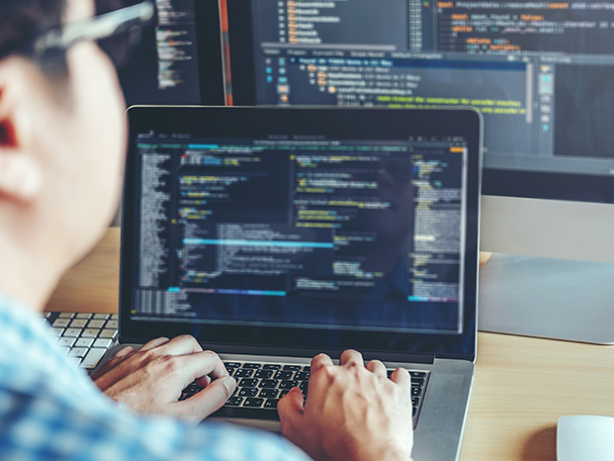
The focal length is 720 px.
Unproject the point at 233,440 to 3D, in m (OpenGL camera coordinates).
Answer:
(-0.03, -0.10, -0.34)

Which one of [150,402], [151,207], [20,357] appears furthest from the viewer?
[151,207]

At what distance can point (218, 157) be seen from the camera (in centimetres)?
80

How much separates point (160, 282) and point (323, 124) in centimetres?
26

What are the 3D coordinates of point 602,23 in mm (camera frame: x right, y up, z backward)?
(299, 210, -727)

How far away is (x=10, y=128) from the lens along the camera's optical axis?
0.34 m

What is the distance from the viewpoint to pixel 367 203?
0.78m

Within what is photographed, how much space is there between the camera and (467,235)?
761 millimetres

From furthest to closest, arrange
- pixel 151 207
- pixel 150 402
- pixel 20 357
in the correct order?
pixel 151 207, pixel 150 402, pixel 20 357

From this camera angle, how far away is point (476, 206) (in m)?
0.76

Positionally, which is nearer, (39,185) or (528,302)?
(39,185)

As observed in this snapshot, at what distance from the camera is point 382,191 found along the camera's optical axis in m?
0.77

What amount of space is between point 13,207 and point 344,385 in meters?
0.39

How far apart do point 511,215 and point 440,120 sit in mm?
154

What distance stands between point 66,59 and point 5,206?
82 millimetres

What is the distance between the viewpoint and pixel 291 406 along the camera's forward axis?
2.17ft

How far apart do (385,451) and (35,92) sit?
1.25 feet

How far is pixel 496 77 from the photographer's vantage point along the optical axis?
2.58ft

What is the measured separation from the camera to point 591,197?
78 centimetres

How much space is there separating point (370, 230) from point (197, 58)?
33cm

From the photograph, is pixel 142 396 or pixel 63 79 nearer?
pixel 63 79

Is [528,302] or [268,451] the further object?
[528,302]

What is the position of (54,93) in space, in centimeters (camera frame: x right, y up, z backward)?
(-13, 7, -37)
